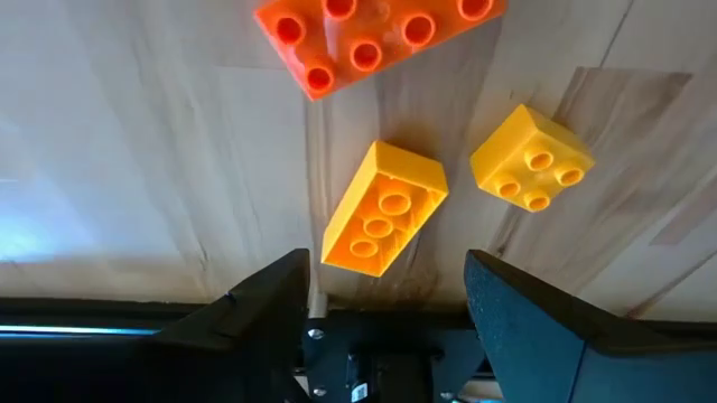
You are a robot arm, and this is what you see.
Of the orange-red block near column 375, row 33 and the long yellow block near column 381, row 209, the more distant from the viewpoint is the long yellow block.
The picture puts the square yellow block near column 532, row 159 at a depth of 13.2 centimetres.
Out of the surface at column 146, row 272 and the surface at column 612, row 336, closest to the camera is the surface at column 612, row 336.
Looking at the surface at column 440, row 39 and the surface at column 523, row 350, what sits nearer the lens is the surface at column 523, row 350.
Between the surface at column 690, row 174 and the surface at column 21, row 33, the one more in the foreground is the surface at column 21, row 33.
